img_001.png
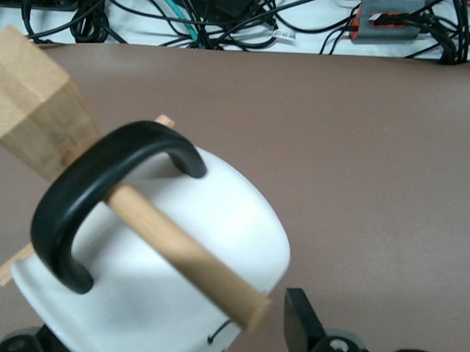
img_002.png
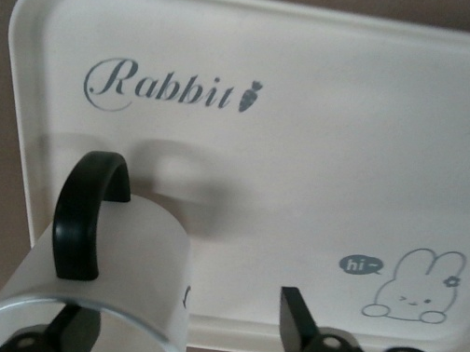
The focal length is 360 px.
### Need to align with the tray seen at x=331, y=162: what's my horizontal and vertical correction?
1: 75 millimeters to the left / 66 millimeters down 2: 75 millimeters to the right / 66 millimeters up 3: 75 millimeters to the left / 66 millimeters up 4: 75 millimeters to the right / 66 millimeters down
2

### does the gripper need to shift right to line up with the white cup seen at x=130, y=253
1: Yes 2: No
2

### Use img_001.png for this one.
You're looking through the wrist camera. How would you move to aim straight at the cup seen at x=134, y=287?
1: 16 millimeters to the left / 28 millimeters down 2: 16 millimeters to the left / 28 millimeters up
2

